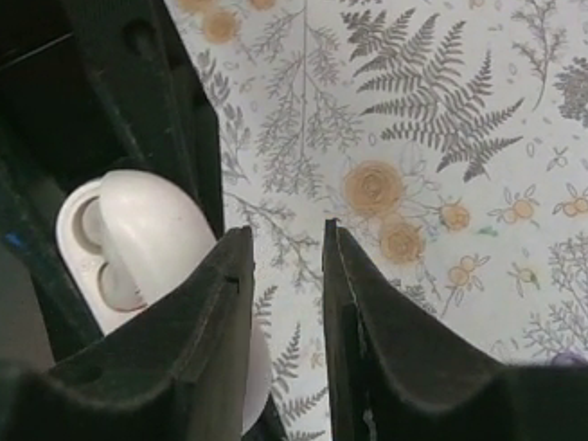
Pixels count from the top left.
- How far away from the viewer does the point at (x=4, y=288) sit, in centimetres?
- 51.5 centimetres.
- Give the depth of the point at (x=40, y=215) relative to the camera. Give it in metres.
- 0.171 metres.
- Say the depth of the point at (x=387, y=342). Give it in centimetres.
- 8.7 centimetres.
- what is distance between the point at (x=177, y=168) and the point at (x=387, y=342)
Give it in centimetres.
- 10.1 centimetres.
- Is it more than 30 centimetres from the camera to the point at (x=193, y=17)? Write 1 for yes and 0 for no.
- 1
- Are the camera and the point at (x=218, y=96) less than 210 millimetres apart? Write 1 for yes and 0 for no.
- 0
